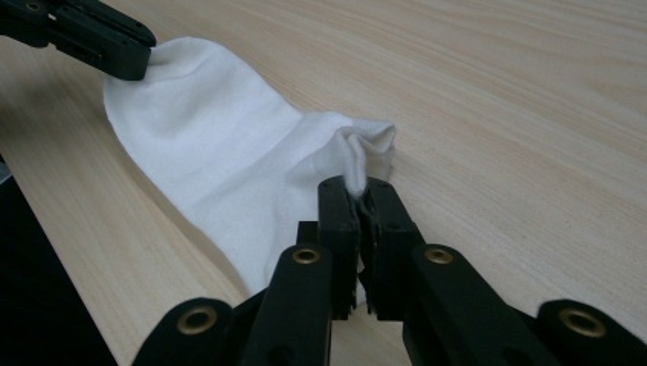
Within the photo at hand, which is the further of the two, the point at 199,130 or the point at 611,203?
the point at 199,130

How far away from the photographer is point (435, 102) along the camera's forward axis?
0.576ft

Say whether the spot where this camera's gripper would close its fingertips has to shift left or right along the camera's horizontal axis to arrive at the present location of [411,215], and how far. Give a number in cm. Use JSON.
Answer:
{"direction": "right", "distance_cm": 3.0}

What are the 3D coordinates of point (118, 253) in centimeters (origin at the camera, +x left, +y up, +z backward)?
(9.9, -3.5, -16.0)

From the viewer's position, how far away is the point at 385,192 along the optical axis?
94mm

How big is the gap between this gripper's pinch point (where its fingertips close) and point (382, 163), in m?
0.037

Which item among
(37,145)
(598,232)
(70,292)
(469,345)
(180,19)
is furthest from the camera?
(180,19)

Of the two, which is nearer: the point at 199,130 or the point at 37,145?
the point at 199,130

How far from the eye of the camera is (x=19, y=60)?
0.862ft

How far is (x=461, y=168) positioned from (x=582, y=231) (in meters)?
0.052

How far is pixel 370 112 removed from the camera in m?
0.179

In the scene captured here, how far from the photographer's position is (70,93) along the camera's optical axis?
0.755ft

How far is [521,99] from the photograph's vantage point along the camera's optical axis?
168 millimetres

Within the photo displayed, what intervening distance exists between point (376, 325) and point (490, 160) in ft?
0.298

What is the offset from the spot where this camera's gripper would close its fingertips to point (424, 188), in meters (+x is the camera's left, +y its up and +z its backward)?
(-0.038, 0.004, -0.040)

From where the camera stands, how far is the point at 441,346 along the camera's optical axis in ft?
0.190

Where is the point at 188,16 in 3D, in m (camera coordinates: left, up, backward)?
(0.105, 0.130, -0.256)

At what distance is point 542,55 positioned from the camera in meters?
0.181

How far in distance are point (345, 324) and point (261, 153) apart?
0.091 metres

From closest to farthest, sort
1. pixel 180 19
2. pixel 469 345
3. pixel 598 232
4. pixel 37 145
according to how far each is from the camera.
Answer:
pixel 469 345
pixel 598 232
pixel 37 145
pixel 180 19

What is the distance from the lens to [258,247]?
0.134 meters

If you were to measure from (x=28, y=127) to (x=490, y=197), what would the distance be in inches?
11.14

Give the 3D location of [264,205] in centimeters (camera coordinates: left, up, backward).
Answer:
(2.5, -1.0, -14.5)

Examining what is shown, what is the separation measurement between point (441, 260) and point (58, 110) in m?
0.263

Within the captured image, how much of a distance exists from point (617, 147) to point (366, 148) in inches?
4.65

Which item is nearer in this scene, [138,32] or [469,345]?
[469,345]

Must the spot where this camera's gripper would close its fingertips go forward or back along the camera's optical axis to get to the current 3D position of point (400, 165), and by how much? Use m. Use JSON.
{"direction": "forward", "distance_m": 0.047}
